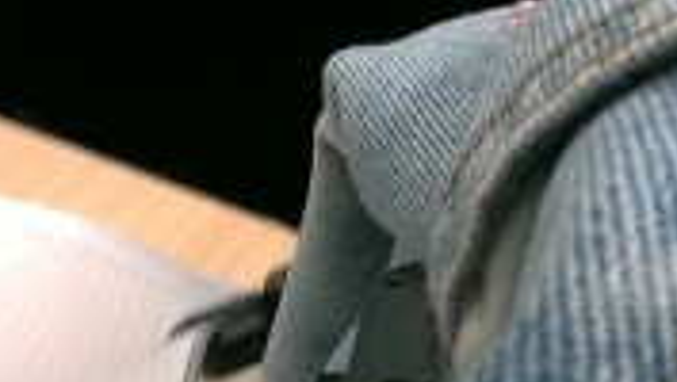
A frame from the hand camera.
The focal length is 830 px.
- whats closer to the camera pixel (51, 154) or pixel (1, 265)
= pixel (1, 265)
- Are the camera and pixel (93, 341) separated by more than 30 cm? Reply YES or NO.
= YES.
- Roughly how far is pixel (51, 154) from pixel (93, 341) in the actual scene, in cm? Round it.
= 17
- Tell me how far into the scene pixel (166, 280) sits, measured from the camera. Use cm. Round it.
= 52
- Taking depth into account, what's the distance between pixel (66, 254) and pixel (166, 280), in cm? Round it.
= 6
